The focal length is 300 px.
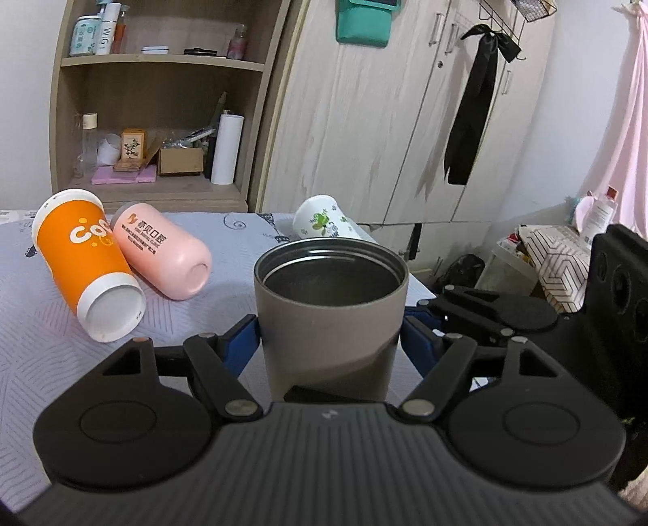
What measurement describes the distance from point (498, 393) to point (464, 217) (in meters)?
1.18

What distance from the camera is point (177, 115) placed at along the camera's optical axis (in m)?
0.73

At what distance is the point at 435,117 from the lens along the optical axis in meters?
0.74

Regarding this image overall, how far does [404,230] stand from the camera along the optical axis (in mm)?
951

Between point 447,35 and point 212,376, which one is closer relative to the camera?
point 212,376

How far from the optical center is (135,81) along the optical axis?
0.61m

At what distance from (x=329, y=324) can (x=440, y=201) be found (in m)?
0.96

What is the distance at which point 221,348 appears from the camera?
0.337 ft

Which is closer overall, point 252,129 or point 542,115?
point 252,129

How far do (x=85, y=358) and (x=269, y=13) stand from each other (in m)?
0.72

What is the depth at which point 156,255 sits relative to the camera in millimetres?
220

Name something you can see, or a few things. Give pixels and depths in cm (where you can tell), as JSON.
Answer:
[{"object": "wardrobe", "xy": [385, 121], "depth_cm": 68.5}, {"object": "white floral cup", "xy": [324, 220], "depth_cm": 34.8}, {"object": "taupe metal-lined cup", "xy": [330, 307]}, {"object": "pink cup", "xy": [161, 254], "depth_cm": 22.0}, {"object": "orange cup", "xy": [87, 263], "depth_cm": 16.7}, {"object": "pale patterned cloth", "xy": [36, 344]}]

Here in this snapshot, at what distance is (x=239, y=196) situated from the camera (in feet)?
2.26

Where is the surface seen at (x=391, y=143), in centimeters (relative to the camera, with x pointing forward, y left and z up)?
(72.9, -16.2, 27.1)

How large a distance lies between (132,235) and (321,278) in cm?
18.6

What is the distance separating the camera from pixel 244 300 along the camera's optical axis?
275 mm

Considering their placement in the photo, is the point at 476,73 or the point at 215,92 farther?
the point at 215,92

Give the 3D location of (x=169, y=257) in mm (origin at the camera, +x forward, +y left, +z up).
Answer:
(220, 128, -7)
